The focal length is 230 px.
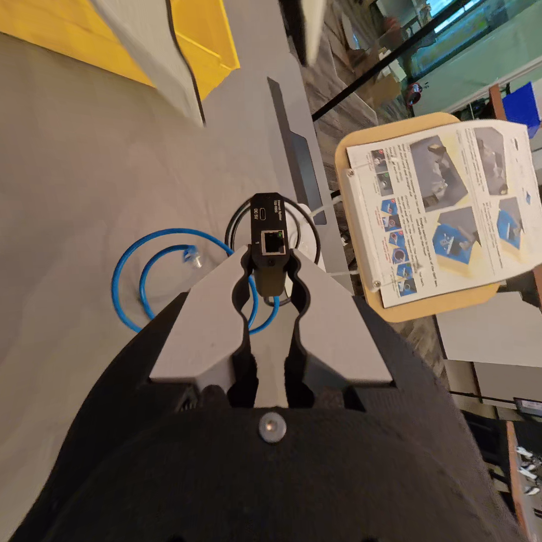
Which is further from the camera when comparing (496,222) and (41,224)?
(496,222)

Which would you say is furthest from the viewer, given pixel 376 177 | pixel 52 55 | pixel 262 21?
pixel 262 21

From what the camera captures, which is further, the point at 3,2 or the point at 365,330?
the point at 3,2

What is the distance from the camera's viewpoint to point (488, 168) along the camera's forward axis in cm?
40.3

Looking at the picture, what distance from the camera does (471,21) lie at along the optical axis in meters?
3.89

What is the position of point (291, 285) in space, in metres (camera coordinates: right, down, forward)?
(0.044, 0.031, 0.492)

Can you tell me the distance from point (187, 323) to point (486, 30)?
640.7 centimetres

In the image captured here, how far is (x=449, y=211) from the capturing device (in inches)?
15.57

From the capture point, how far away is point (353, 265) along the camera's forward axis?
2.01m

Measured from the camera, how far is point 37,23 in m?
0.24

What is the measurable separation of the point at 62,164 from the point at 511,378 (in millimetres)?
6163

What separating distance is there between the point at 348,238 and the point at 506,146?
1365mm

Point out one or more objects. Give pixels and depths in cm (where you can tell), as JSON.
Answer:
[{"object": "small black switch", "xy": [268, 223], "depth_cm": 13.3}, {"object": "yellow bin", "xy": [205, 44]}]

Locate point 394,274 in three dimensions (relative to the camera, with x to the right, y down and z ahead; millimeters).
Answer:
(213, 6, 393)

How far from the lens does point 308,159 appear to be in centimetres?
64.5

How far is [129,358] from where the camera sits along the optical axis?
68 mm

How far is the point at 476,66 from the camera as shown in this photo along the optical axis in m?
3.85

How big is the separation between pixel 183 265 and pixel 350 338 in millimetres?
307
